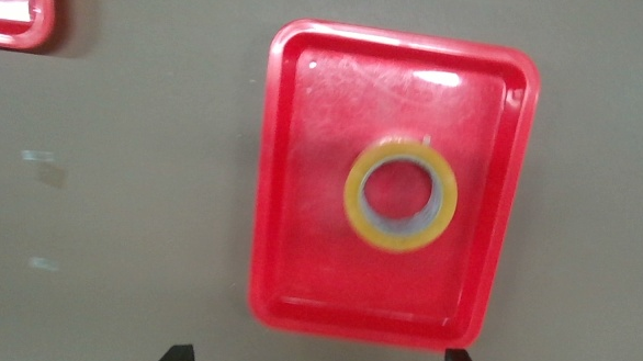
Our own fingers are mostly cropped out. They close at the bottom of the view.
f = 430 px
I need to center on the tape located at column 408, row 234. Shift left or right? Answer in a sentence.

To center on the tape located at column 408, row 234, the arm must translate right.

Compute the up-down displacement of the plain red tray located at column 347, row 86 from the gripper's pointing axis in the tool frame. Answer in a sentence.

Viewed through the wrist-mounted camera, the plain red tray located at column 347, row 86 is displaced vertically from the gripper's boresight by 14.9 cm up.

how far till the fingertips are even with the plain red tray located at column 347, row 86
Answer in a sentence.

The approach-axis offset between the TCP and the plain red tray located at column 347, row 86 is 29.6 cm.

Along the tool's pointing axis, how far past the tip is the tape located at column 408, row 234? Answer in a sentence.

Projected onto the approach axis, the distance from the fingertips to the tape located at column 408, row 234 comes to 26.9 cm.

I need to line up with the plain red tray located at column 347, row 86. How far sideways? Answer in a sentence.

Measured left/right from the fingertips, the plain red tray located at column 347, row 86 sits 0.9 cm to the right.

